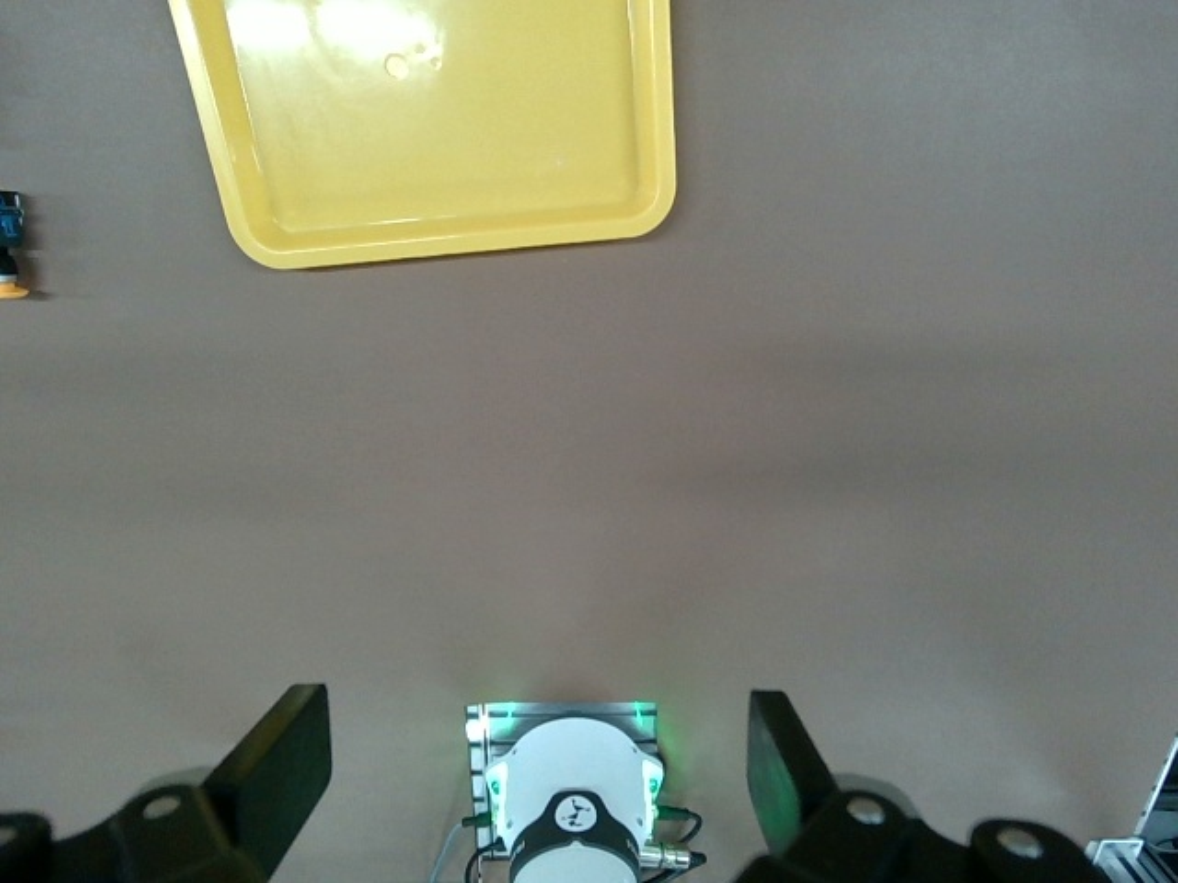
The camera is 581mm above the tabletop.
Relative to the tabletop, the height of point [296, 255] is 24mm.
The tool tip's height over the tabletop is 451mm.
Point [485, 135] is 0mm above the tabletop.
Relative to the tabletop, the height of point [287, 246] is 17mm.
